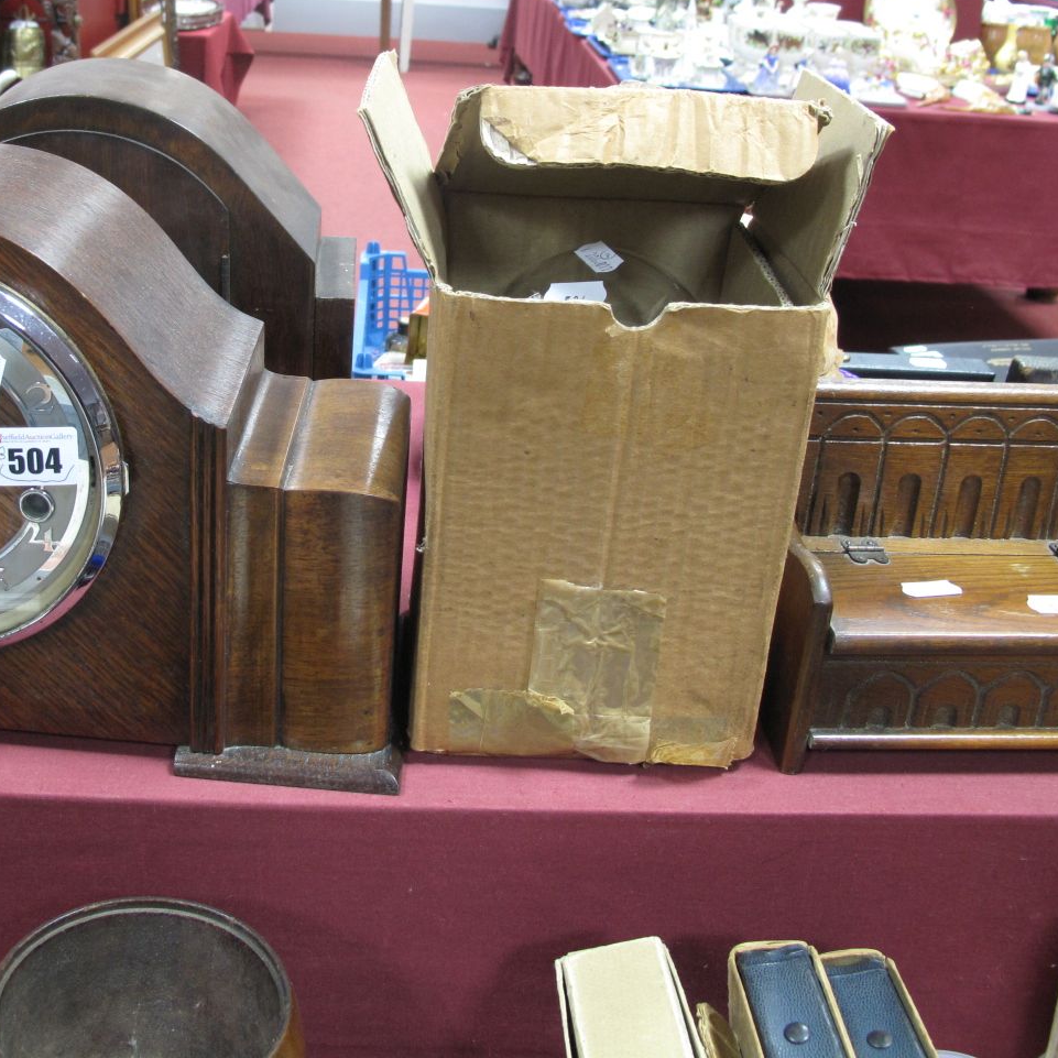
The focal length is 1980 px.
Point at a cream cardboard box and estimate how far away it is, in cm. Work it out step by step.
Pixel: (614, 414)
Edge pixels: (577, 746), (652, 91)
Span in pixels = sqrt((652 - 577)^2 + (746 - 91)^2) = 659 px
Real span: about 29.3 cm
Depth = focal length * real span / span in pixels = 1980 * 29.3 / 659 = 88.0 cm
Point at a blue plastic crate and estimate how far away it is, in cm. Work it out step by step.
Pixel: (382, 305)
Edge pixels: (364, 379), (396, 252)
Span in pixels = sqrt((396 - 364)^2 + (379 - 252)^2) = 131 px
Real span: about 10.6 cm
Depth = focal length * real span / span in pixels = 1980 * 10.6 / 131 = 160.2 cm
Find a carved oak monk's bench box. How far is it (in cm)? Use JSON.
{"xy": [1000, 574], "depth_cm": 96.2}
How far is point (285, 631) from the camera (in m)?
0.869
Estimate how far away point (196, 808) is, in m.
0.882
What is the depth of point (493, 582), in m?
0.873
